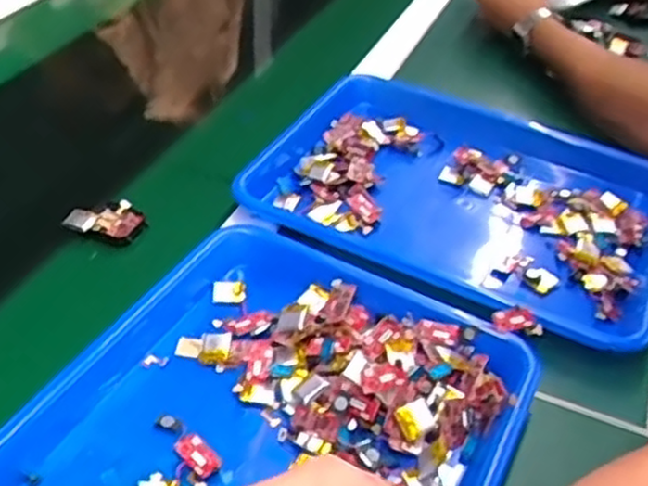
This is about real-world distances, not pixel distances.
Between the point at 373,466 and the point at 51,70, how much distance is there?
3.638 feet

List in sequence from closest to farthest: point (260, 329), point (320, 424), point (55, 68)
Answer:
point (320, 424), point (260, 329), point (55, 68)

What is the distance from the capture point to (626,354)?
19.49 inches

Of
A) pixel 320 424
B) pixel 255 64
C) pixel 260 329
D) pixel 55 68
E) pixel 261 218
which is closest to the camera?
pixel 320 424

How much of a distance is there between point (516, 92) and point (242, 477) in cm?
57.7

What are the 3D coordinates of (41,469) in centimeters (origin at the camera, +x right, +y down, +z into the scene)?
(-15.4, 12.3, 40.1)

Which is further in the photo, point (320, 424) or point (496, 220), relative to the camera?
point (496, 220)

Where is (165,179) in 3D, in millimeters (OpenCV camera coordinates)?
(-148, -60, 688)

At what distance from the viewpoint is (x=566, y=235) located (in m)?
0.59

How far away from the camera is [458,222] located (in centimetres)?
59.7

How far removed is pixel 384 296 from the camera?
50.7 centimetres

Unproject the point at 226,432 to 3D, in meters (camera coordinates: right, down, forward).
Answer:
(-0.057, 0.111, 0.429)

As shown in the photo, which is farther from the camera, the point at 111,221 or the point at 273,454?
the point at 111,221

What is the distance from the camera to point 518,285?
547 mm

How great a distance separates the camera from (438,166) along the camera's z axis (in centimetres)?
65.0

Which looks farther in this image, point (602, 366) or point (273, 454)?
point (602, 366)

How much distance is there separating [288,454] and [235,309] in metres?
0.12

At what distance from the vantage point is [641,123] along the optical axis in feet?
2.25

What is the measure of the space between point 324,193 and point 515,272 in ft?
0.54

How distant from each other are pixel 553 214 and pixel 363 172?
162 millimetres

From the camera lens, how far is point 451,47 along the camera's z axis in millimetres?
822

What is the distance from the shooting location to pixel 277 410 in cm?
44.9

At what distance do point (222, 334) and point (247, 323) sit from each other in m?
0.02
